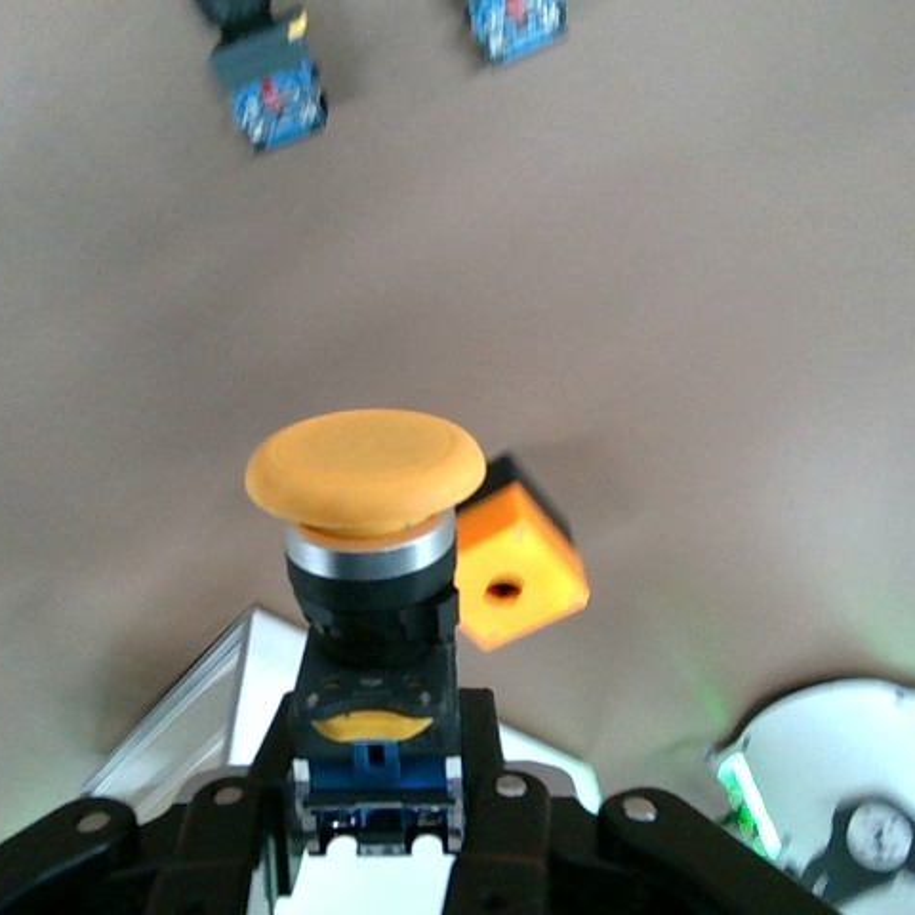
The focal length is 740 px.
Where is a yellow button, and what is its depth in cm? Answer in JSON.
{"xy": [361, 475], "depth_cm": 11.8}
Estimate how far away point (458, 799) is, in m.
0.125
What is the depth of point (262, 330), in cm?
38.1
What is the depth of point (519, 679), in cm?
57.9
